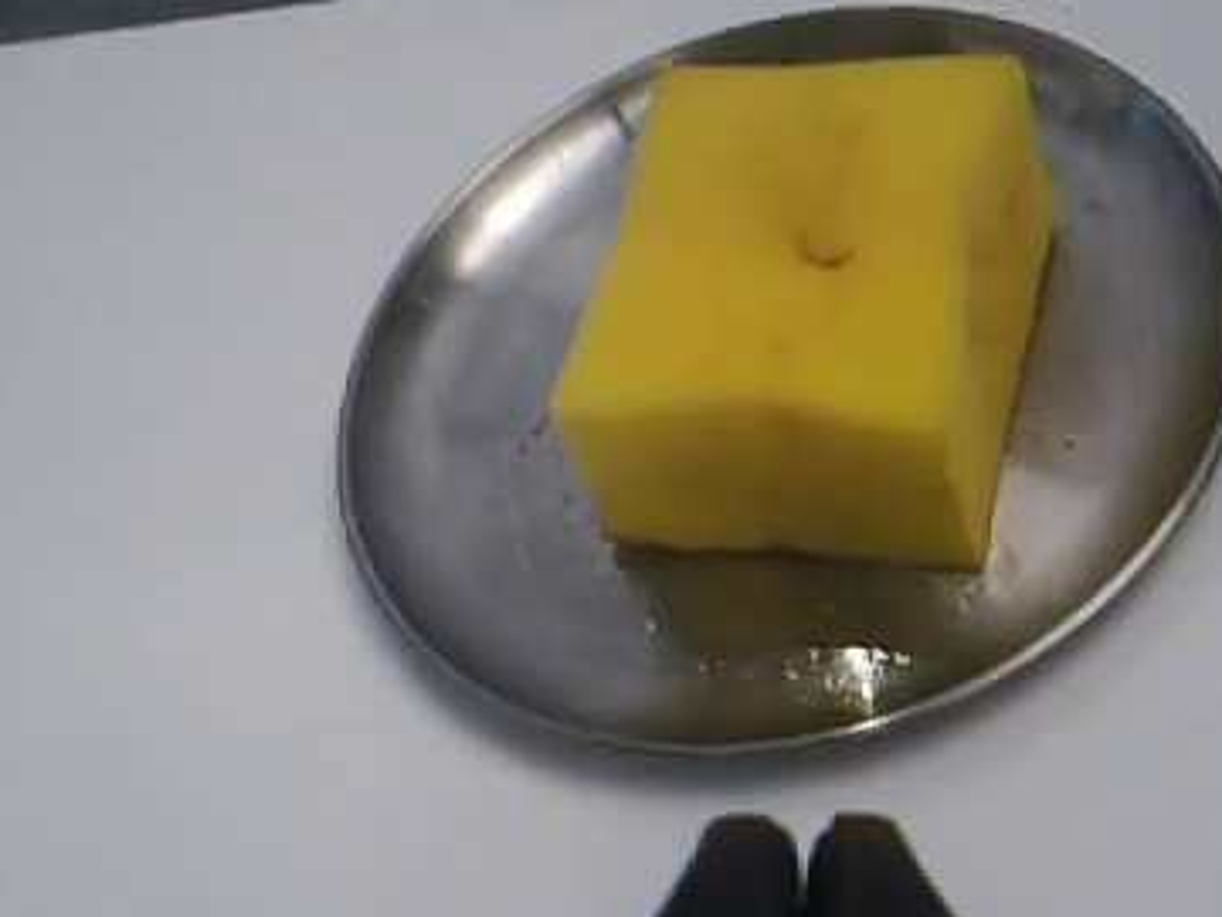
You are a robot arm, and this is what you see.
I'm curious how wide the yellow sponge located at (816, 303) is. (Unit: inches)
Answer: ~4.8 in.
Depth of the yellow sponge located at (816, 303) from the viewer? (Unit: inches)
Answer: ~16.3 in.
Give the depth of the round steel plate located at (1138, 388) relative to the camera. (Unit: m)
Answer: ~0.447 m.
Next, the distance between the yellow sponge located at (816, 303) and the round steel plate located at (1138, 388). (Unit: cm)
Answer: ~9.4 cm.
